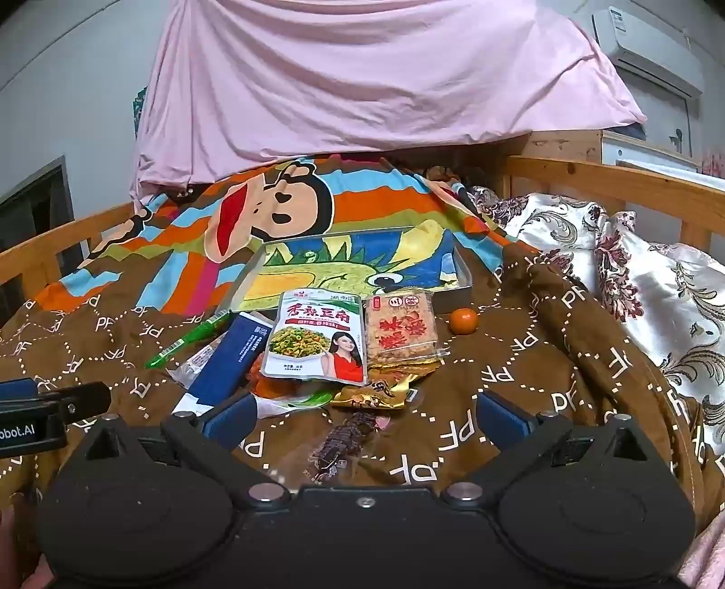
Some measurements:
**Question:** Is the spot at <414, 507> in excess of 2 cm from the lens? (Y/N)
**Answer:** Y.

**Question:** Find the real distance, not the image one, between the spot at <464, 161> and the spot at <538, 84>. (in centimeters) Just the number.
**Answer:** 36.8

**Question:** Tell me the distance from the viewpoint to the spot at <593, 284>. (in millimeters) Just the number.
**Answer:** 343

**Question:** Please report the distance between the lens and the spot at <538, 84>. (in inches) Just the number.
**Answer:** 25.0

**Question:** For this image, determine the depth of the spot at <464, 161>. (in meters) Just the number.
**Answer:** 0.963

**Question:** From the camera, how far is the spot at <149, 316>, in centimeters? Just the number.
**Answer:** 42.8

